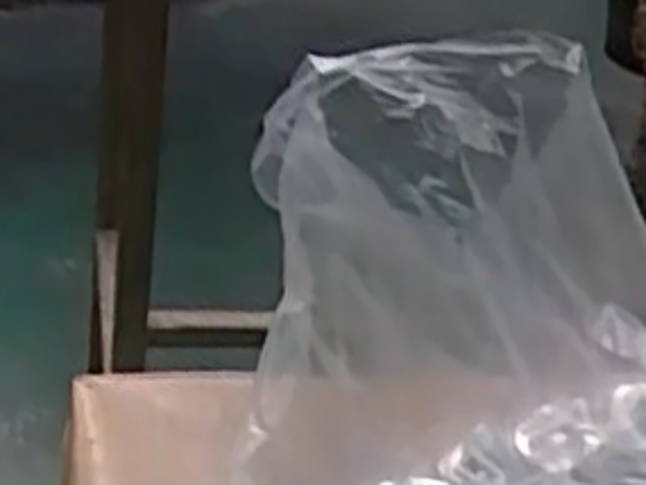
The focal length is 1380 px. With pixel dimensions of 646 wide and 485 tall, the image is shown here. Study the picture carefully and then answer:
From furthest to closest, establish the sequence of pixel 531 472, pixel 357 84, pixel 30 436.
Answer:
pixel 30 436 → pixel 531 472 → pixel 357 84

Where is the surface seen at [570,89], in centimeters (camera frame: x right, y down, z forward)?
(11.0, -6.8, 62.7)

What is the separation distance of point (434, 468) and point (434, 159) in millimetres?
157

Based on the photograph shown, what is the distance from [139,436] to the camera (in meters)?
0.682

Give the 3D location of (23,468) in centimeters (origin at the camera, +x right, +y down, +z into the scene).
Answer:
(-42.8, 32.3, 195.5)

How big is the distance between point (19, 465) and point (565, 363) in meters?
1.410

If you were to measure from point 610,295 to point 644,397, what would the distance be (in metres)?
0.058

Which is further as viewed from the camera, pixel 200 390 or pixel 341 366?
pixel 200 390

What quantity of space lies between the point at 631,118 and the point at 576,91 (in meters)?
0.434

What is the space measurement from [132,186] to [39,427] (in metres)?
0.688

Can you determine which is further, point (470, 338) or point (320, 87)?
point (470, 338)

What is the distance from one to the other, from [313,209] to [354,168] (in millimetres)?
42

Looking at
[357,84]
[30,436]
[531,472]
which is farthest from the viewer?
[30,436]

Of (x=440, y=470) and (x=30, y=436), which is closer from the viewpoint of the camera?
(x=440, y=470)

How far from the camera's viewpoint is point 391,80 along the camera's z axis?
0.592m

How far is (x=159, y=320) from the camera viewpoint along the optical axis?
1.454 metres

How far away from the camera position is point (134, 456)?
67.5 cm

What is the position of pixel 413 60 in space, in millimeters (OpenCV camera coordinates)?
(38, -78, 596)

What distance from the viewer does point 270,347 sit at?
622 mm

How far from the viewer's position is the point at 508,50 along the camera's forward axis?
1.949 feet

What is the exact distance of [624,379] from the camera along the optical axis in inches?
26.72

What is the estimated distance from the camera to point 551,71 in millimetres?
616

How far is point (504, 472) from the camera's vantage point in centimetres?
65.5
